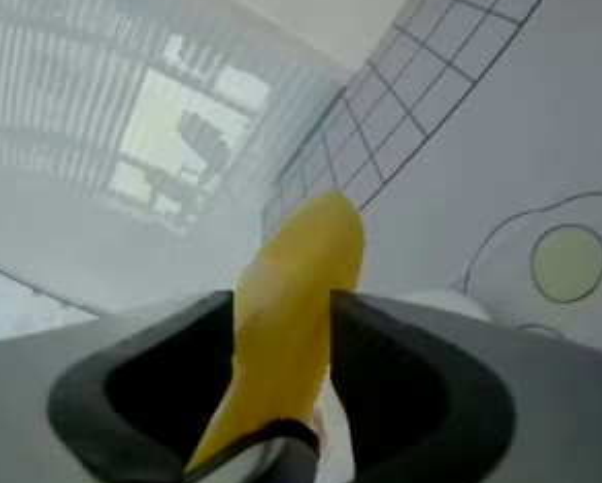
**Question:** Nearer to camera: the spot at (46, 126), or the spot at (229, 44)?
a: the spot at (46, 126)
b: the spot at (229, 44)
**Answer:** b

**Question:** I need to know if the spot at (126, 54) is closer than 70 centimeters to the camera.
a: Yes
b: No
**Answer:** a

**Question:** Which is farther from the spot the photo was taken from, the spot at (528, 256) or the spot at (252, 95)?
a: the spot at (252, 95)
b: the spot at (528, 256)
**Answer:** a

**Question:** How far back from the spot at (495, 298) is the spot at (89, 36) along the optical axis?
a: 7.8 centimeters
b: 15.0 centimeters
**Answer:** b

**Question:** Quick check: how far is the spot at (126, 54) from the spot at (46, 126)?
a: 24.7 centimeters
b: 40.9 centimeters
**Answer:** a

